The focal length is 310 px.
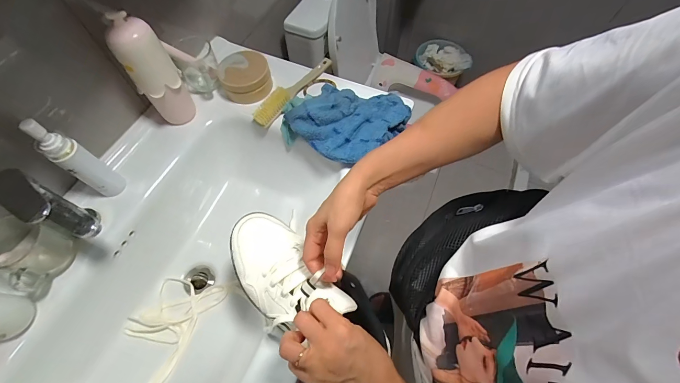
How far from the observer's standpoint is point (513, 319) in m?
0.256

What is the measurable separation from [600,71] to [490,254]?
175 millimetres

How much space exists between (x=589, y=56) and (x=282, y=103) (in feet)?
1.665

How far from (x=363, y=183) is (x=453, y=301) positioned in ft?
0.546

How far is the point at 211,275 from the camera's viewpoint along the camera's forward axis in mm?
626

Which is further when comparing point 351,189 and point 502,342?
point 351,189

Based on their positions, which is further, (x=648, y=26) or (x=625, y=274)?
(x=648, y=26)

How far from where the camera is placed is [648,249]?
0.568 ft

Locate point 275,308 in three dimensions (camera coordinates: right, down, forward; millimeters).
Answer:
(-82, 150, 394)

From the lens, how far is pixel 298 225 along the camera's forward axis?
63.2 centimetres

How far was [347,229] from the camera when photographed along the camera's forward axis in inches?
12.90

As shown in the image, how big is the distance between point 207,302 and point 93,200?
0.273m

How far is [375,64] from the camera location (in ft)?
4.140

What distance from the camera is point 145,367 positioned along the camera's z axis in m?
0.531

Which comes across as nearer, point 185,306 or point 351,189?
point 351,189

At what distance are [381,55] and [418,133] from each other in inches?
41.03

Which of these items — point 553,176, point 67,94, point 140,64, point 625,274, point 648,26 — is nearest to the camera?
point 625,274

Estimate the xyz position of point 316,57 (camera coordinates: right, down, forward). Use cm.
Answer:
(-7.7, -43.5, 99.4)

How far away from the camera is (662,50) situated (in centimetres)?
19.4

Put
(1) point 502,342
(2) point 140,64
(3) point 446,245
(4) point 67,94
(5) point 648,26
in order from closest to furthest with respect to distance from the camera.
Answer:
(5) point 648,26 → (1) point 502,342 → (3) point 446,245 → (2) point 140,64 → (4) point 67,94

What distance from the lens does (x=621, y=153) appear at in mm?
214

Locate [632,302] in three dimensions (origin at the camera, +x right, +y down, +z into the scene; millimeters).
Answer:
(164, 62, 171)

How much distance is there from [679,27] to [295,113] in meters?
0.491
